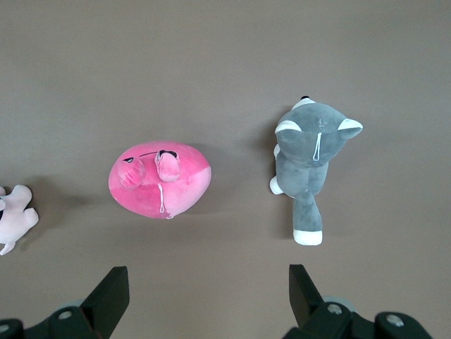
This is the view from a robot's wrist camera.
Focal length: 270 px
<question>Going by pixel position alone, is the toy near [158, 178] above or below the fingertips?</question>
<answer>The toy near [158, 178] appears above the fingertips in the photo.</answer>
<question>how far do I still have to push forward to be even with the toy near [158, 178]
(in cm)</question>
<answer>28.1 centimetres more.</answer>
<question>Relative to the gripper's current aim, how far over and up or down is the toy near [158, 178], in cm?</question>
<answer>You'd go 9.7 centimetres left and 1.5 centimetres up.</answer>
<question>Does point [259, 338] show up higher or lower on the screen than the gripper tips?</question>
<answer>Point [259, 338] is lower in the photo.</answer>
